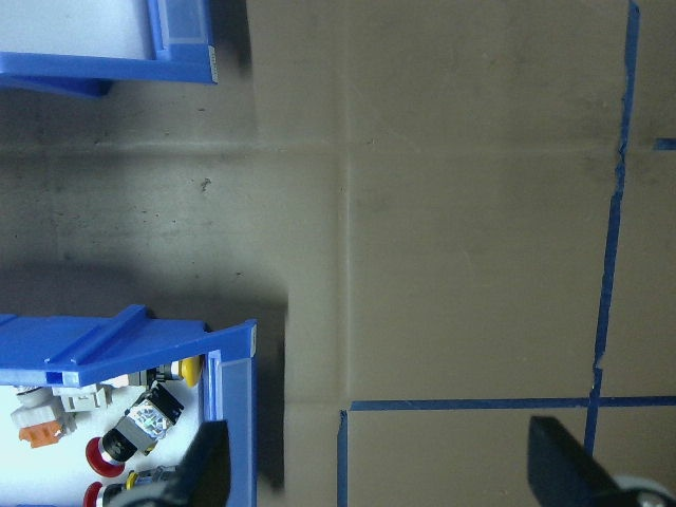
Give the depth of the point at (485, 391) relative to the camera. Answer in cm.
46.0cm
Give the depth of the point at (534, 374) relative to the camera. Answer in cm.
45.8cm
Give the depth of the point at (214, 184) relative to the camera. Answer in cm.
41.8cm
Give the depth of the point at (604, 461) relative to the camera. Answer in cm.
47.7cm
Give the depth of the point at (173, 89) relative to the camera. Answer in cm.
40.2cm
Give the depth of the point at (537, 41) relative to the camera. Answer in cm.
39.8cm
